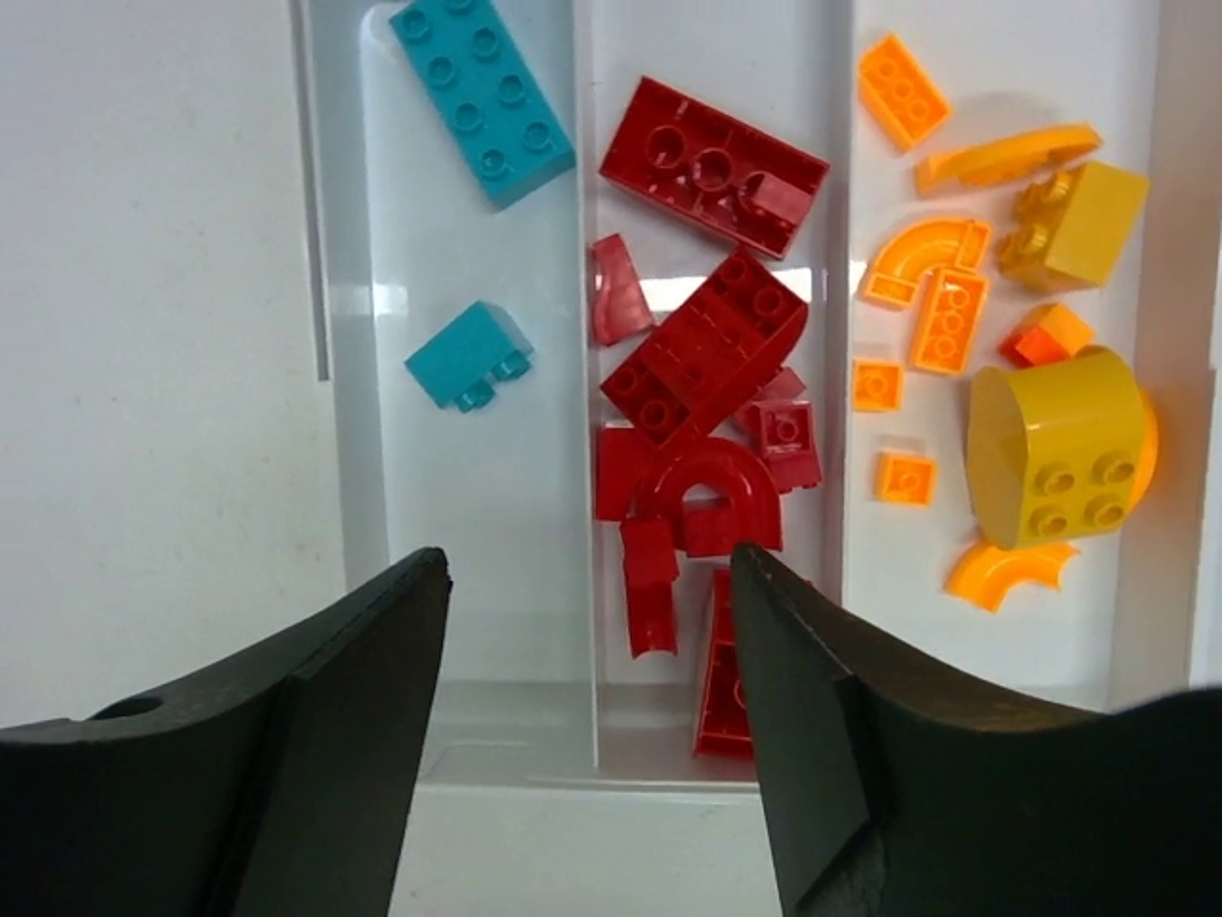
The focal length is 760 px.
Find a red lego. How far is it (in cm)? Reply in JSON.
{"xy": [701, 163], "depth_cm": 23.2}
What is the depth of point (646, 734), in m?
0.272
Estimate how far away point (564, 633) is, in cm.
27.7
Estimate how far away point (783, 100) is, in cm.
24.5
